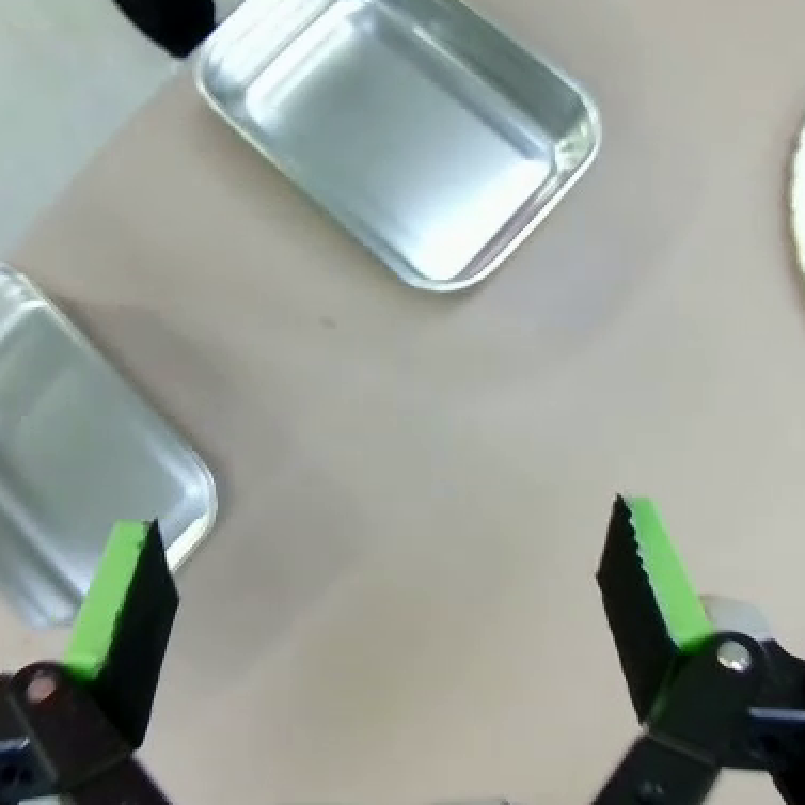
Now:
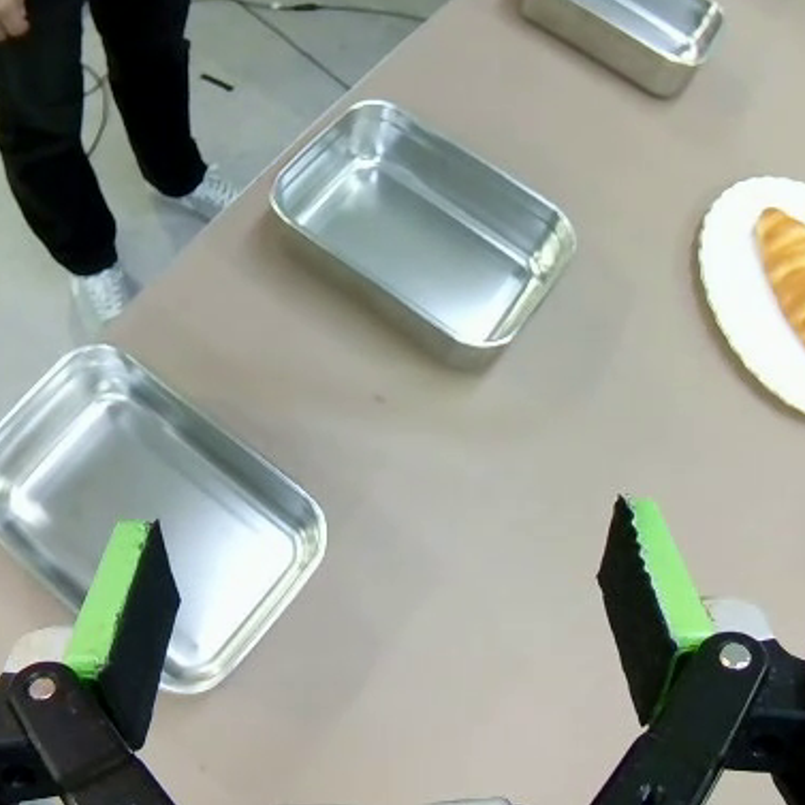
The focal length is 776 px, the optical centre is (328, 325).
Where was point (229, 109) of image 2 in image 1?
out of view
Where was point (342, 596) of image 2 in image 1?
[257, 549]
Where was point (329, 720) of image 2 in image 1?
[229, 676]
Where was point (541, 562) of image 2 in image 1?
[495, 545]
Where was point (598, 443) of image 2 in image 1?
[603, 404]
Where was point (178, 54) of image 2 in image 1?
out of view
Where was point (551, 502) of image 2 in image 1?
[524, 474]
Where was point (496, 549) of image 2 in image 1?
[442, 522]
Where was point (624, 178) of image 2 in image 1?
[713, 35]
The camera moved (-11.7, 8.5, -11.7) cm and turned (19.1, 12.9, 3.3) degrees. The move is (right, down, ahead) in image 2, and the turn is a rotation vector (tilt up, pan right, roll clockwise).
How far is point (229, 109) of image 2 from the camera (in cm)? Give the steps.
In image 1: out of view, so can't triangulate
Estimated depth ≈ 175.6 cm
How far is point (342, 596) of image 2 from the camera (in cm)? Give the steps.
In image 1: (257, 549)
Lens distortion: too large to triangulate
Estimated depth ≈ 43.6 cm
